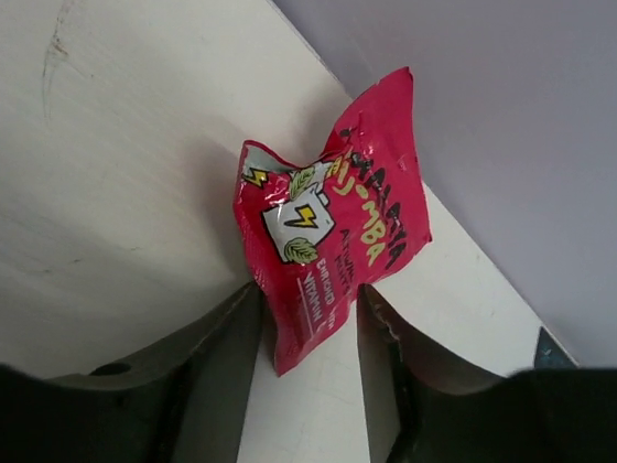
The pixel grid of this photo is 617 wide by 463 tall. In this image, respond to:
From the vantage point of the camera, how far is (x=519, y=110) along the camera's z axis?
0.17m

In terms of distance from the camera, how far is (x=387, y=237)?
0.15 meters

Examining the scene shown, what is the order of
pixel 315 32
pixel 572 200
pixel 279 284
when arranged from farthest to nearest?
pixel 572 200
pixel 315 32
pixel 279 284

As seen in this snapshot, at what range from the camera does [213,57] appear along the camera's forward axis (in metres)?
0.14

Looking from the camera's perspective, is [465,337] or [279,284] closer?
[279,284]

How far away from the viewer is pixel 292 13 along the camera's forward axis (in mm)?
166

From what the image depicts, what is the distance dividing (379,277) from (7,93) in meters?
0.12

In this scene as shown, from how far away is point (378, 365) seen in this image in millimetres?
84

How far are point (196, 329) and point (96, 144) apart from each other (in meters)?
0.06

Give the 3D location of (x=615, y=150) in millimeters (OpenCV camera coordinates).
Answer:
(121, -32, 165)

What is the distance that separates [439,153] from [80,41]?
0.15m

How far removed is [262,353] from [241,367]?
1.52 inches

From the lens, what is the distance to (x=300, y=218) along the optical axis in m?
0.13

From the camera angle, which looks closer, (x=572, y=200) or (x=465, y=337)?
(x=572, y=200)

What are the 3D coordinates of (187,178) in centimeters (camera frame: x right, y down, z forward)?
(-3.7, -1.6, 13.4)

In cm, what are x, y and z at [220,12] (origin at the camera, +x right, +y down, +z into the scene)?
(-2.9, -7.1, 14.3)

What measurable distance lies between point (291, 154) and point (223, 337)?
0.278 ft

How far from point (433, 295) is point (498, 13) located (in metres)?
0.13

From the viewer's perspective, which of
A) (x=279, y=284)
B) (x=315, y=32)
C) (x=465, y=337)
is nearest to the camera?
(x=279, y=284)

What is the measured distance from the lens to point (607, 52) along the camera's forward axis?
0.440 ft

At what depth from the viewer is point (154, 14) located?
0.13 m

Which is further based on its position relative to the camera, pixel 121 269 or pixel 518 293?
pixel 518 293

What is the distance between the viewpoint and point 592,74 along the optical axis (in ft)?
0.47
